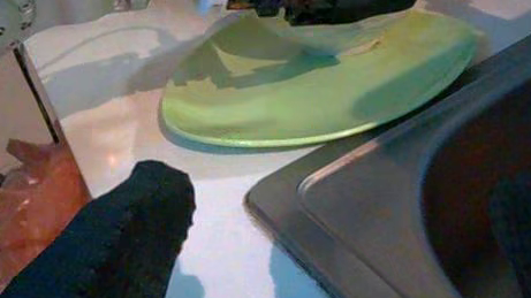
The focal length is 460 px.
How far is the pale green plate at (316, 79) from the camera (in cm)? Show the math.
Physical span ≈ 21.1 cm
Edges: (167, 84), (457, 75)
Span in the image = √((457 - 167)² + (84 - 75)²) = 290 px
Distance = focal length · physical span / span in the image = 460 · 21.1 / 290 = 33.5 cm
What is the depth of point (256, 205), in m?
0.24
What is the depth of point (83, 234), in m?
0.07
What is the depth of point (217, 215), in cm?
24.6
